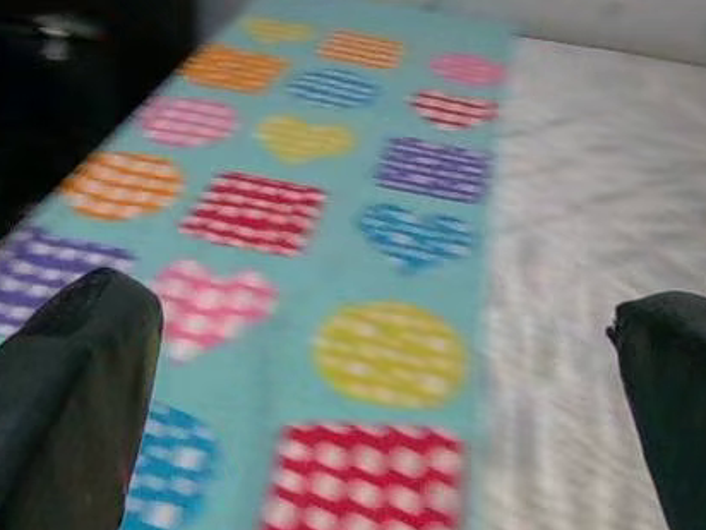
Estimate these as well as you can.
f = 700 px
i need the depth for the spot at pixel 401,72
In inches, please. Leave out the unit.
43.5

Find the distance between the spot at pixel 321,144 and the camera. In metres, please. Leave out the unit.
0.897

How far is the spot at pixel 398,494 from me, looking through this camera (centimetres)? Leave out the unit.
49.0

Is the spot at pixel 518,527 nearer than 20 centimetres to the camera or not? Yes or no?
no

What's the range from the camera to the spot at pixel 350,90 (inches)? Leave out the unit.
40.6

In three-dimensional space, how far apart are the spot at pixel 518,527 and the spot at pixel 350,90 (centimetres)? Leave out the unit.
71.1

